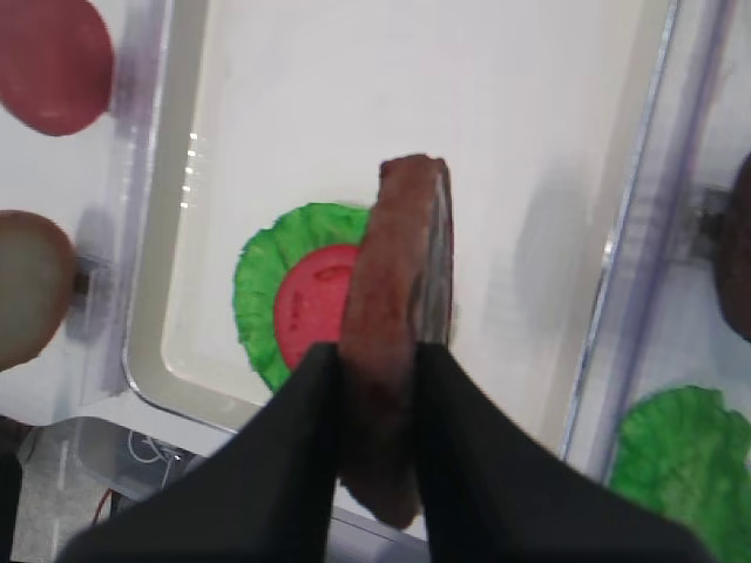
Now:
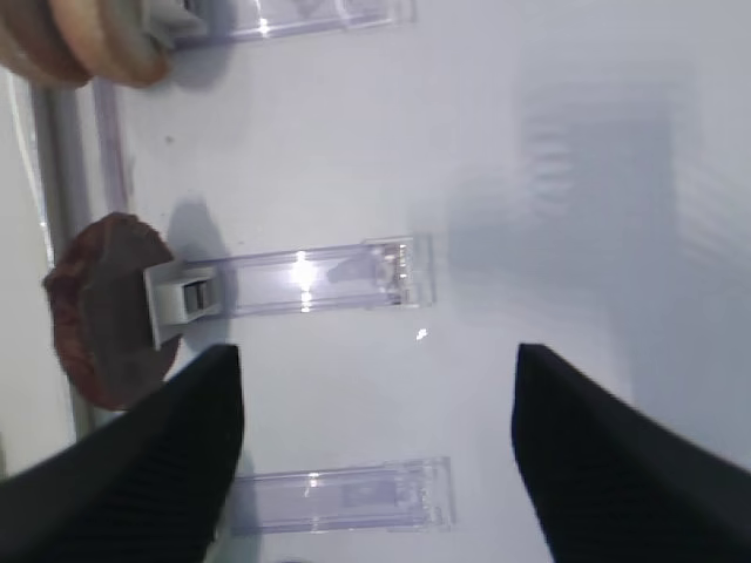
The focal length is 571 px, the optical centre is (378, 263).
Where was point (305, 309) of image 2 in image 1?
out of view
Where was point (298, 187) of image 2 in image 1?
out of view
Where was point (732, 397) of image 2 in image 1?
out of view
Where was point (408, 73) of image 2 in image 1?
out of view
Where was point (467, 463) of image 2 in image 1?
out of view
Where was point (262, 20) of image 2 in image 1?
out of view
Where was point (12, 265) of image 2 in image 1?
[546, 143]
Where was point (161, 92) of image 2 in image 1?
out of view
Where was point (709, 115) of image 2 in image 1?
out of view
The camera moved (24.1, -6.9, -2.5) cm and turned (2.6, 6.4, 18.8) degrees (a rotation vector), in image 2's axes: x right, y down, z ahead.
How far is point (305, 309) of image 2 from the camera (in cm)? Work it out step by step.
In image 1: out of view, so can't triangulate
Estimated depth ~ 31.7 cm
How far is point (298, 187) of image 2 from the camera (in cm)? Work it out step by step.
In image 1: out of view, so can't triangulate
Estimated depth ~ 31.0 cm
